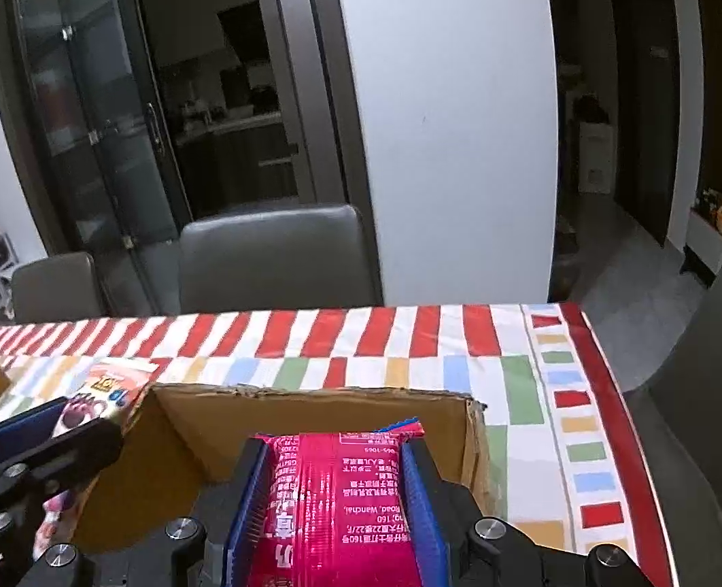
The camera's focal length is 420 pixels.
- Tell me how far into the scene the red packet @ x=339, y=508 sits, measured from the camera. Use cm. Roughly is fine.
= 9
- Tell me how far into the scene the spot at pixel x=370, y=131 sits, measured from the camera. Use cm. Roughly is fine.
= 121
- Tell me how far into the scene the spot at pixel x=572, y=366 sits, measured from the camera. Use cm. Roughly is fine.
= 45
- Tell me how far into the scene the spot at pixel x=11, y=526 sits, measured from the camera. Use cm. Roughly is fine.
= 6
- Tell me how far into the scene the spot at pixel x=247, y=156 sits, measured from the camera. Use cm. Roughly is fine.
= 328
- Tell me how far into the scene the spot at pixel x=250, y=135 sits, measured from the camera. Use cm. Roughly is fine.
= 319
